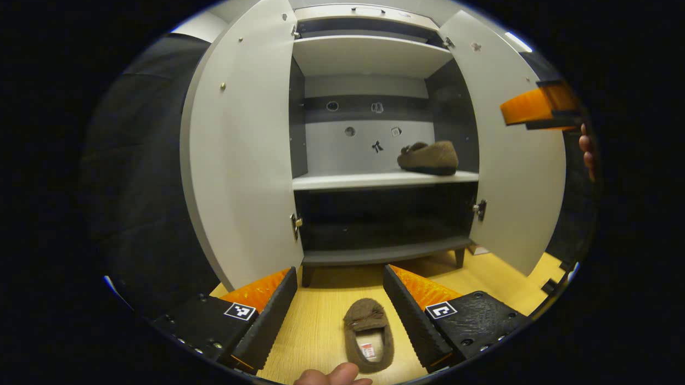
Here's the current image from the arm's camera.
Comparing the wooden floor at (318, 322) and pixel (410, 201), the smaller distance from the camera belongs to the wooden floor at (318, 322).
Comparing pixel (297, 117) and pixel (242, 77), the smaller distance from the camera belongs to pixel (242, 77).
Comparing pixel (252, 143) and pixel (283, 174), the smaller distance from the camera belongs to pixel (252, 143).
Comparing pixel (250, 193) and pixel (467, 124), the smaller distance from the camera belongs to pixel (250, 193).
